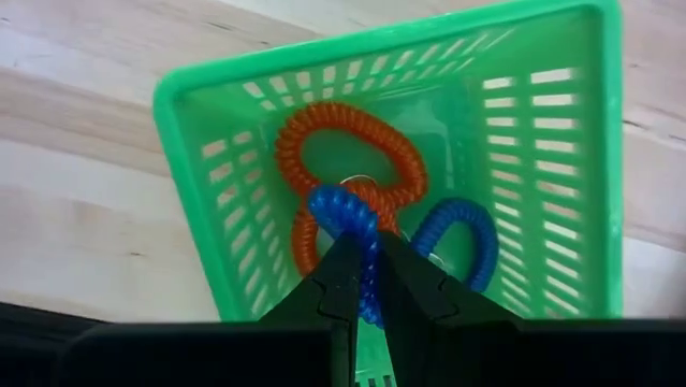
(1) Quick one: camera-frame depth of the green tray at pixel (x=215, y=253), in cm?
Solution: 9.1
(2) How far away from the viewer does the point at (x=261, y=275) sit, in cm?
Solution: 11.9
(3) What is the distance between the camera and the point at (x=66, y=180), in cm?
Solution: 13.9
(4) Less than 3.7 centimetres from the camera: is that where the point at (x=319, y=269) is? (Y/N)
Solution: N
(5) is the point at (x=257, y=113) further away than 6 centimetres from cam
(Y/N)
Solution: Y
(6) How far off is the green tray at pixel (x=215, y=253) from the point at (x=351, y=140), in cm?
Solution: 7.2
